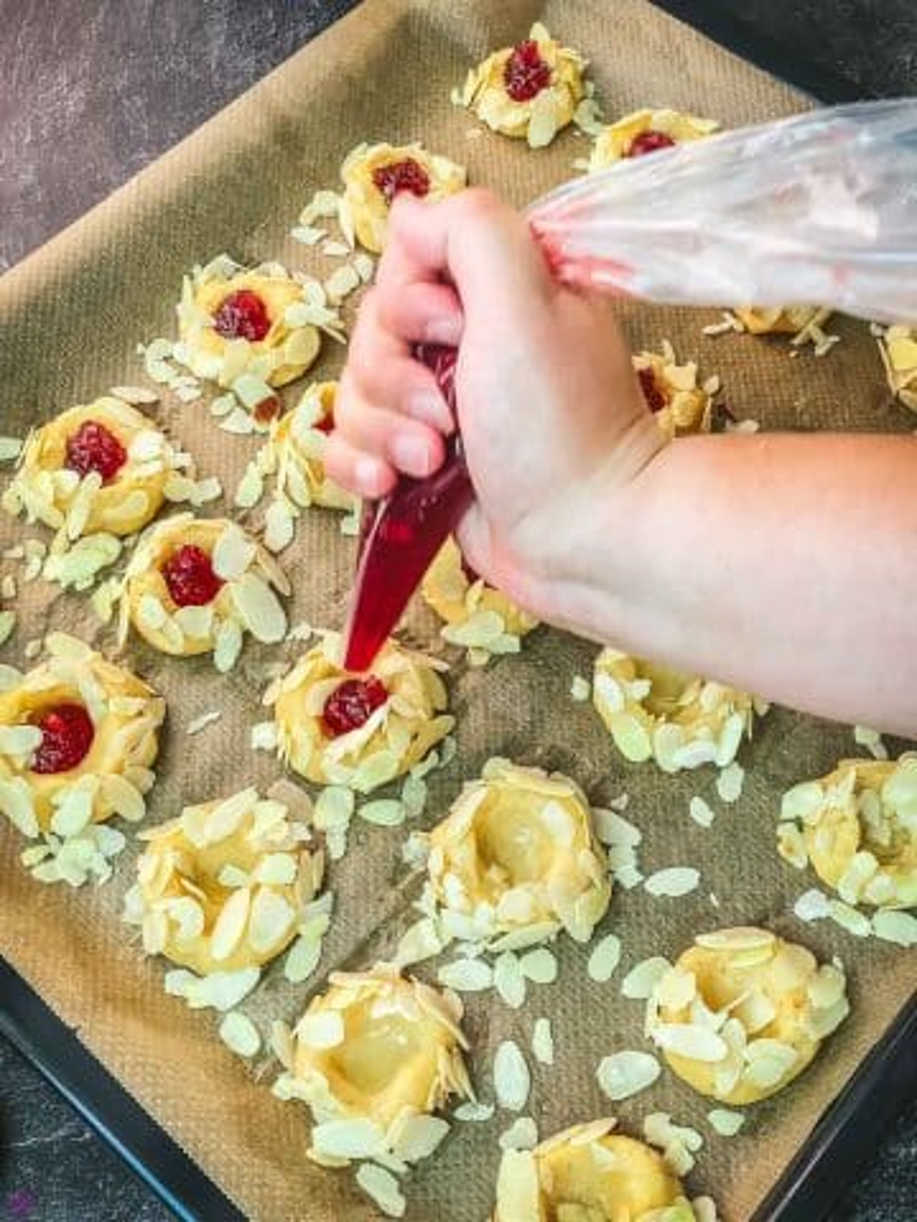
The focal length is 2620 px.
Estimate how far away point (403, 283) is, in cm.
64.1
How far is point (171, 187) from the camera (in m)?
0.816
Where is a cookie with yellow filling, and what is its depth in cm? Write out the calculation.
Location: (745, 1014)
Opposite edges: (653, 1039), (844, 981)
Apparent size = sqrt((844 - 653)^2 + (1039 - 981)^2) = 200 px
Physical size: about 5.2 cm
Distance from the camera = focal length * physical size / apparent size = 2620 * 5.2 / 200 = 68.1 cm
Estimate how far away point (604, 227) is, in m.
0.622
